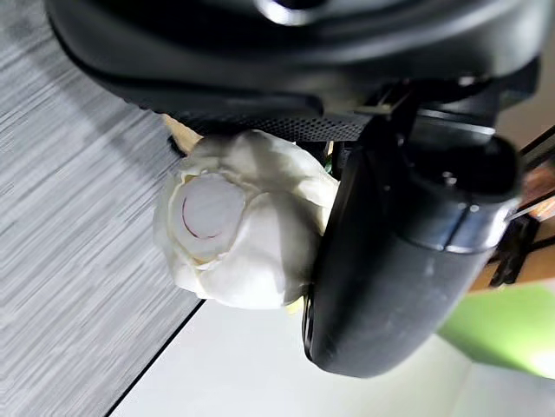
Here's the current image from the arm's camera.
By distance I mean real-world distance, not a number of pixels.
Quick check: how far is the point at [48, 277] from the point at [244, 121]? 1.311 meters.
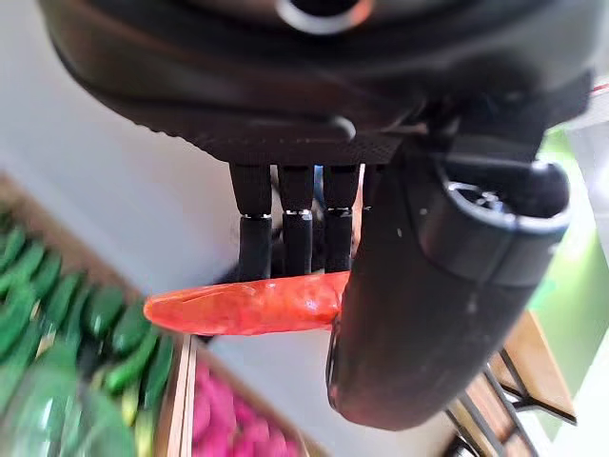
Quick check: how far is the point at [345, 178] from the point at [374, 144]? 0.063 meters.
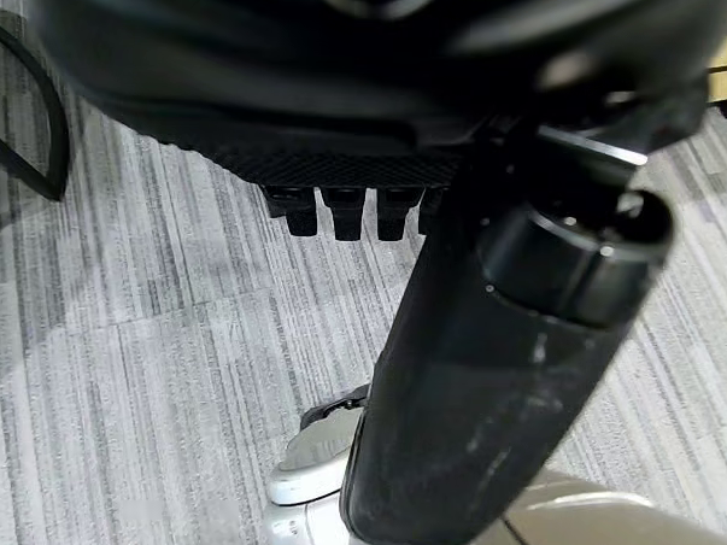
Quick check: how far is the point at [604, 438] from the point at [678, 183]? 0.582 meters.
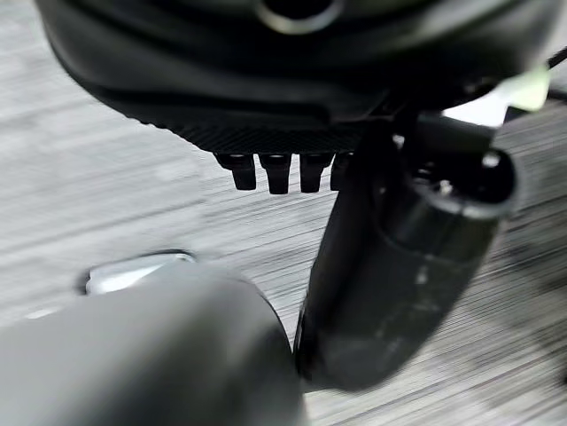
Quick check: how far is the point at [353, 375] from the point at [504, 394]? 0.839 meters.
